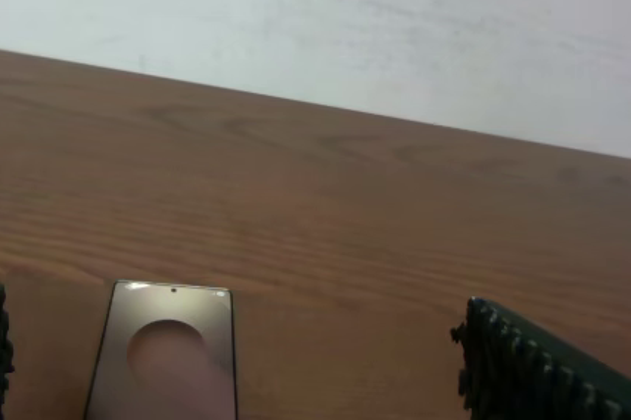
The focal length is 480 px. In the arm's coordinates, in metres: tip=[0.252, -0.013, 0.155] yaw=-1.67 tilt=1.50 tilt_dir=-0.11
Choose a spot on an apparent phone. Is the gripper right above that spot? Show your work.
Apparent phone: at (164, 367)
Spot straight below the gripper: below the image
Error right in the image ≈ -0.011 m
Error up in the image ≈ 0.109 m
Image right, in the arm's axes = (cos(yaw), sin(yaw)) = (cos(-1.67), sin(-1.67)) = (-0.099, -0.995)
Image up, in the arm's axes = (-sin(yaw), cos(yaw)) = (0.995, -0.099)
Move = error right · image right + error up · image up = -0.011 · (-0.099, -0.995) + 0.109 · (0.995, -0.099) = (0.110, 0.000) m
Target = tip + move = (0.252, -0.013) + (0.110, 0.000) = (0.362, -0.013) m
Distance to move = √(0.110² + 0.000²) = 0.110 m
Lined up (within 0.02 m)? 0.110 ≥ 0.02, so no
